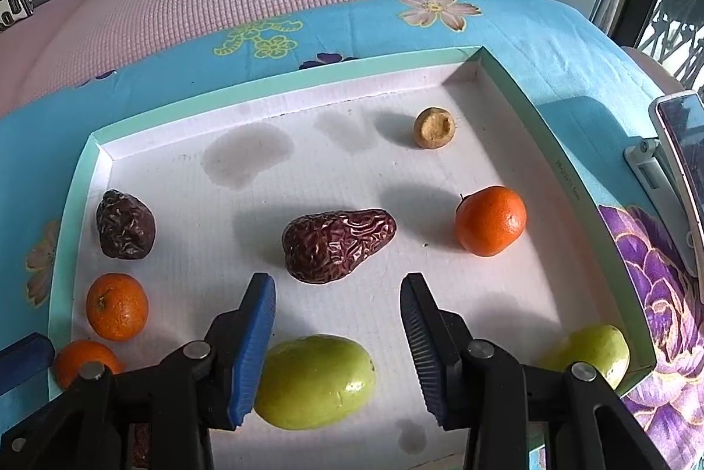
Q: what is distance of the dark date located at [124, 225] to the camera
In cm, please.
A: It's roughly 17 centimeters from the lens.
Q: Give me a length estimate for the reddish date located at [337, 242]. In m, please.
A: It measures roughly 0.05 meters.
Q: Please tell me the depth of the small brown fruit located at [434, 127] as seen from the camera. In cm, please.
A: Approximately 20 centimeters.
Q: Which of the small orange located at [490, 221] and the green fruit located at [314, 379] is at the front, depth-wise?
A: The green fruit.
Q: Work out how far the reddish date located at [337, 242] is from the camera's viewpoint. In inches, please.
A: It's about 6 inches away.
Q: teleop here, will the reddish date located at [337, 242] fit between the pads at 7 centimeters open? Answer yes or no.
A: Yes
